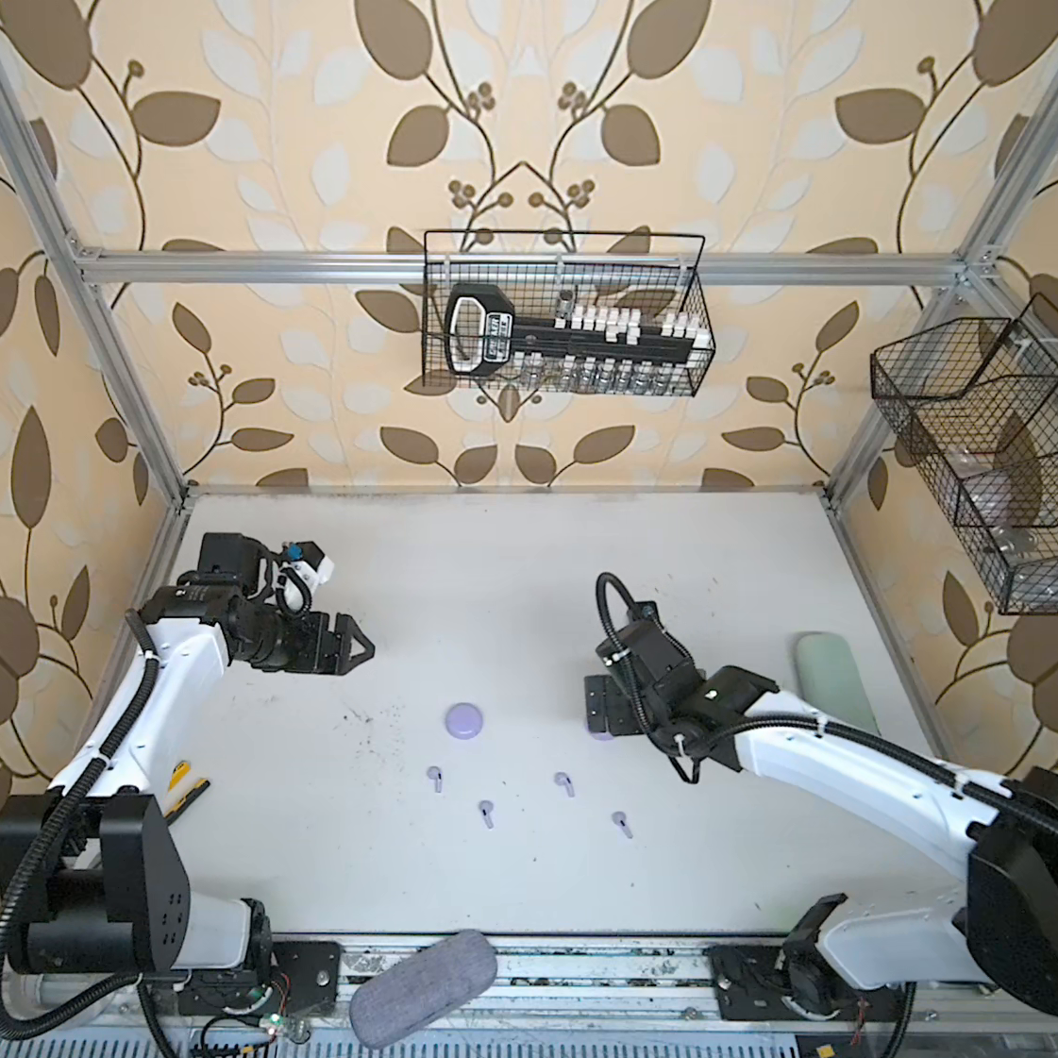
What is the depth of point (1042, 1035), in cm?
75.4
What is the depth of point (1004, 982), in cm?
45.7
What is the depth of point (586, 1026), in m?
0.73
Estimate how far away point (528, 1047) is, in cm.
71.7
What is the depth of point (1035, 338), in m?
0.80
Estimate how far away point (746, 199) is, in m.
0.88
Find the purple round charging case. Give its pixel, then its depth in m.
(463, 720), 0.941 m
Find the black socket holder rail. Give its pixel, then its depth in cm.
(486, 333), 85.0 cm
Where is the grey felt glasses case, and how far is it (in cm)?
(452, 969), 72.8 cm
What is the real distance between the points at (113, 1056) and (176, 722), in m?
0.47
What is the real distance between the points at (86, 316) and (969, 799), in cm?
112.6
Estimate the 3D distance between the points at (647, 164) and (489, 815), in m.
0.83
